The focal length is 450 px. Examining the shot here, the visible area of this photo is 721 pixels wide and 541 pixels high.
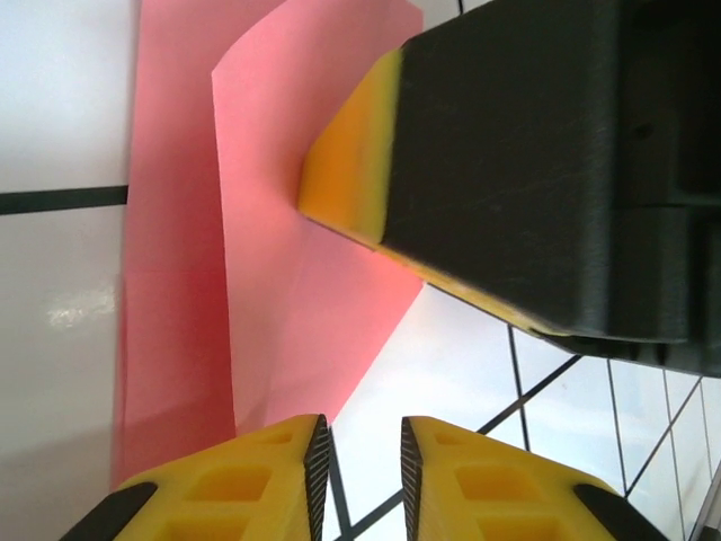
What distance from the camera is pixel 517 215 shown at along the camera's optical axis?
0.067m

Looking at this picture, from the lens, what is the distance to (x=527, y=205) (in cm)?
6.7

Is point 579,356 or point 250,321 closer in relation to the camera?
point 250,321

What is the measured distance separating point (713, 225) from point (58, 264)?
0.110m

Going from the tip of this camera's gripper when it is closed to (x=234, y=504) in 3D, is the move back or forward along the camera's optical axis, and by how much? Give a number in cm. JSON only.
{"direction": "back", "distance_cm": 3.5}

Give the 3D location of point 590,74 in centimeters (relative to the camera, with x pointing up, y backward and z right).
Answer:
(2.9, -6.4, 3.3)

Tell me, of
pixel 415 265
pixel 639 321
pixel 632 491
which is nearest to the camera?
pixel 639 321

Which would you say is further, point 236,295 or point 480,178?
point 236,295

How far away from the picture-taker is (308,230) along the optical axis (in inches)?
4.79

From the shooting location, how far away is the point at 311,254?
0.401ft

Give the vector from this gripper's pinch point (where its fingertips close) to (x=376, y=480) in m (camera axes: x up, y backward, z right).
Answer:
(-0.028, -0.040, 0.004)

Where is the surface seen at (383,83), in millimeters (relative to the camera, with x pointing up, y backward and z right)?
(35, -82, 5)

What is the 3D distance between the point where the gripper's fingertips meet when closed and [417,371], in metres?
0.058

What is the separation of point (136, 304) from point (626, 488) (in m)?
0.300

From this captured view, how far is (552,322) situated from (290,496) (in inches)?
1.76

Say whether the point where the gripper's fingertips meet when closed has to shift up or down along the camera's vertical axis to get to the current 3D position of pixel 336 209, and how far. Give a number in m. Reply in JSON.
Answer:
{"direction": "up", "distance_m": 0.047}

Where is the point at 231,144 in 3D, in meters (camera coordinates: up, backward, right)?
(0.031, -0.108, -0.031)

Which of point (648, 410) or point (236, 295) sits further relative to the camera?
point (648, 410)

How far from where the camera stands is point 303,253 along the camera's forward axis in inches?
4.75

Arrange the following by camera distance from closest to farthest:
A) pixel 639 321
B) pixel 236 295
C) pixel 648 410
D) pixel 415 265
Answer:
pixel 639 321, pixel 415 265, pixel 236 295, pixel 648 410

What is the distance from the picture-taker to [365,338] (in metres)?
0.134

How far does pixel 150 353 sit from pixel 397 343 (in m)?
0.075

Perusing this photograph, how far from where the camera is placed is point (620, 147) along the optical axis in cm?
6.5

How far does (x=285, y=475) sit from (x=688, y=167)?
0.073m

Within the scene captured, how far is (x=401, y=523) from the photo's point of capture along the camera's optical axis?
140 millimetres

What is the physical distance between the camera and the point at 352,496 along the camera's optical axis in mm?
127
